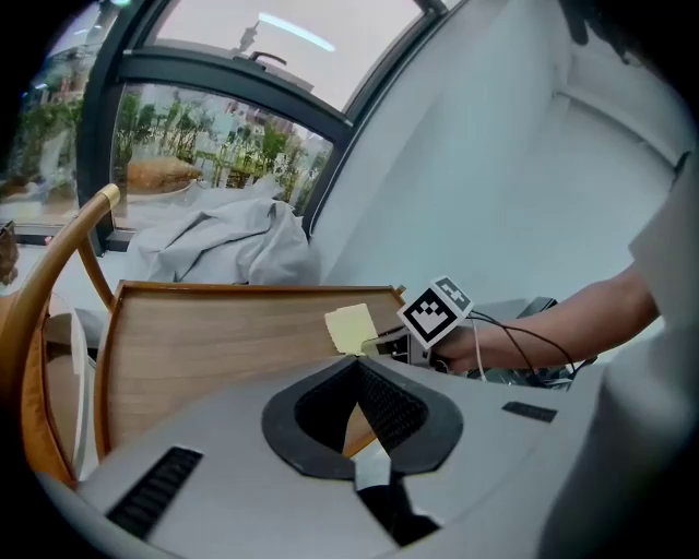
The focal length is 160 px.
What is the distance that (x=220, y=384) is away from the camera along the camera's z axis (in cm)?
14.8

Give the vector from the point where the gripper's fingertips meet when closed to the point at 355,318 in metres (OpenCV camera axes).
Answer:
(-0.001, 0.026, 0.204)

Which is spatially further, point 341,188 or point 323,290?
point 341,188

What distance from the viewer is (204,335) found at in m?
0.174

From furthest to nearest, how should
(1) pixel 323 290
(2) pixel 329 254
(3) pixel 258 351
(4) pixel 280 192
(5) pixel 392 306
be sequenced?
(4) pixel 280 192, (2) pixel 329 254, (5) pixel 392 306, (1) pixel 323 290, (3) pixel 258 351

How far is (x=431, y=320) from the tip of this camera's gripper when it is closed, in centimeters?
12.4

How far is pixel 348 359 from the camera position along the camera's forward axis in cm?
9.8

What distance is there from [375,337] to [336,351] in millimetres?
77

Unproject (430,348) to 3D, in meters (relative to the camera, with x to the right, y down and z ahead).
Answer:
(0.102, 0.093, 0.192)

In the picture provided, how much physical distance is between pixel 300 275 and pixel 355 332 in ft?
0.927

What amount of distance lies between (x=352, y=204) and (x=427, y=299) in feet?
1.416

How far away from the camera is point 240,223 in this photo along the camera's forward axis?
18.86 inches

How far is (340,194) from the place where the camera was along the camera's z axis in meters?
0.567

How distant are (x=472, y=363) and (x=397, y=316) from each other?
0.269m

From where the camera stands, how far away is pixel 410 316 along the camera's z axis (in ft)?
0.689

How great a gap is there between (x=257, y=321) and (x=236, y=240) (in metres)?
0.345

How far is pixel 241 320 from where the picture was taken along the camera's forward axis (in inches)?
8.78

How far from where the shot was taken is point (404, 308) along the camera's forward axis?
0.215 meters

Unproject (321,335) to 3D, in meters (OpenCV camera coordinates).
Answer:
(-0.055, 0.106, 0.286)

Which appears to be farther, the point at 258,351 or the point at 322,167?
the point at 322,167

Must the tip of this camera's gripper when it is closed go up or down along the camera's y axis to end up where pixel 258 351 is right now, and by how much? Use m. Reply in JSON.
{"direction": "down", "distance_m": 0.053}

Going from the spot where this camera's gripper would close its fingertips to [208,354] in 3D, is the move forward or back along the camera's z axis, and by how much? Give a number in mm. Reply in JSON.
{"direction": "forward", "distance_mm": 53}

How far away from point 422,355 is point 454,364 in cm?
5.9

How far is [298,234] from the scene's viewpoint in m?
0.494

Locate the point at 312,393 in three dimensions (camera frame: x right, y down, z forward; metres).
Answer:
(-0.018, 0.053, 0.064)

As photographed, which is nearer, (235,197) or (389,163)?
(389,163)

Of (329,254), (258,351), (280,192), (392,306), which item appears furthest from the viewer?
(280,192)
